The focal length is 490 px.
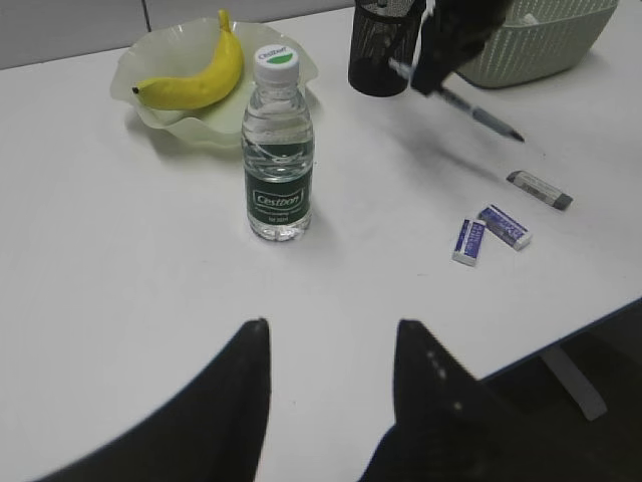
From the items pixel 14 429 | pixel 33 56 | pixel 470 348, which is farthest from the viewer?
pixel 33 56

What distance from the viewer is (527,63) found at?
0.597m

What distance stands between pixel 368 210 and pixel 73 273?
0.879 ft

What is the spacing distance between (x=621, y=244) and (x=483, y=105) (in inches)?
9.03

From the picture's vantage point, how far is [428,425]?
0.087 metres

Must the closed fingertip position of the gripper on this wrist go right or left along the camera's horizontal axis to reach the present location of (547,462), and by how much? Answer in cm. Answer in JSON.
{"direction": "right", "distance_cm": 2.7}

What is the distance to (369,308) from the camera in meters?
0.409

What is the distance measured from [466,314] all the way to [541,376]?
825 millimetres

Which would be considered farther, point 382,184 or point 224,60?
point 224,60

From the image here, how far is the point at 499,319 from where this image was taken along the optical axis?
41.0 cm

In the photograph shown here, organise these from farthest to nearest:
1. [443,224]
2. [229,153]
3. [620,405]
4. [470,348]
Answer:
[620,405]
[229,153]
[443,224]
[470,348]

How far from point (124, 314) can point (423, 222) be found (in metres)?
0.277

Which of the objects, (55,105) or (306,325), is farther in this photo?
(55,105)

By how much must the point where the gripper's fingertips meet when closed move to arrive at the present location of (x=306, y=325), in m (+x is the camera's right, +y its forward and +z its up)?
(-0.015, 0.276, -0.049)

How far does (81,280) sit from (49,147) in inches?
7.23

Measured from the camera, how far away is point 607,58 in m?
0.698

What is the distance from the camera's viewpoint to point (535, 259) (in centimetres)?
45.4

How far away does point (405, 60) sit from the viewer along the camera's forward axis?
58.6 cm

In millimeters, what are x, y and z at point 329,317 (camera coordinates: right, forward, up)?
(7, 401, -79)

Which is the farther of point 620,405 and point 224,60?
point 620,405

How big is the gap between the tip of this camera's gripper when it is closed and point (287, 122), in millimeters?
264

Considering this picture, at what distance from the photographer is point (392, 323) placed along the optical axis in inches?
15.80

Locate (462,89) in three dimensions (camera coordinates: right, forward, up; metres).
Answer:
(0.179, 0.628, 0.166)

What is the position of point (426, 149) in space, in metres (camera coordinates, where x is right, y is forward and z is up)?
(0.117, 0.548, 0.080)

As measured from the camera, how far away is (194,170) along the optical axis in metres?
0.506

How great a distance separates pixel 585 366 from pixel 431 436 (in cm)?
121.9

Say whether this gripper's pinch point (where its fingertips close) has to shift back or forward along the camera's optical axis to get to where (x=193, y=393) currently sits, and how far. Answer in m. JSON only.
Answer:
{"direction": "back", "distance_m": 0.036}
